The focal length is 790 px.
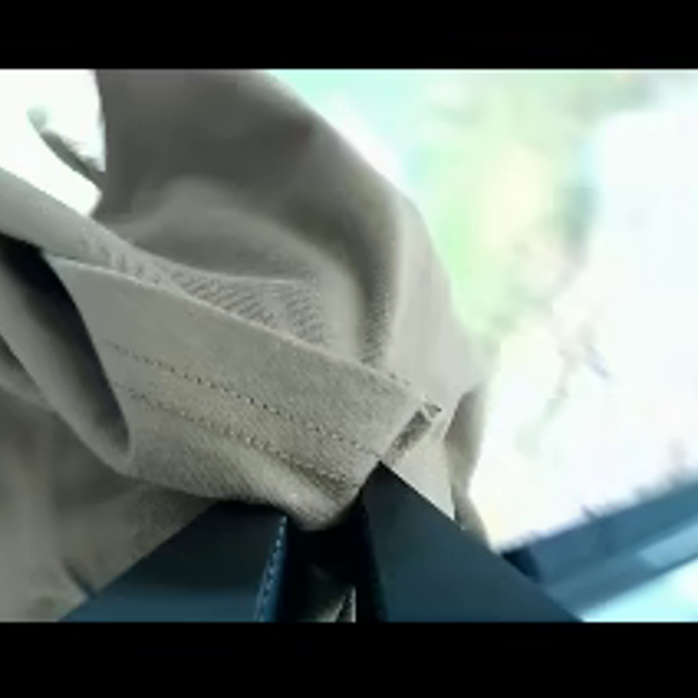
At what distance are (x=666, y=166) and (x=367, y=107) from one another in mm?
226

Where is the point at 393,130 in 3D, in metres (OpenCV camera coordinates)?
(0.026, -0.129, 0.468)

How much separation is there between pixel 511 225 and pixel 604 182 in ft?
0.261

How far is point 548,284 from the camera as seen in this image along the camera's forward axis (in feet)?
1.675

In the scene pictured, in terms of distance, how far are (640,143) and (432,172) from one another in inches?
6.43

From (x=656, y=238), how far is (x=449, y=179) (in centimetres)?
16.4

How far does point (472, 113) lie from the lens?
48.9 centimetres

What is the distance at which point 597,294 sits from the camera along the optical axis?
52.7 cm

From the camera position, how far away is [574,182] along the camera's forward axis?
1.705 feet

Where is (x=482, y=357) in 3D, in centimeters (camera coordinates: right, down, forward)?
(8.2, 0.5, 49.1)

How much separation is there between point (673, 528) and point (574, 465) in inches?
3.87

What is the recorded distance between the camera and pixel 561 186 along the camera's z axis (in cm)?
51.6

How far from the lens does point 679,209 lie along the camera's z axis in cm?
55.5

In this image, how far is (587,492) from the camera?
527 millimetres

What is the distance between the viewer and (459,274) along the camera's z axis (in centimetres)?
48.5

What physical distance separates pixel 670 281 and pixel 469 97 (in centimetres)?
19.2

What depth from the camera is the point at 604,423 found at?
53.0cm

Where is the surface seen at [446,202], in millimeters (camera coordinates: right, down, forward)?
(58, -89, 481)
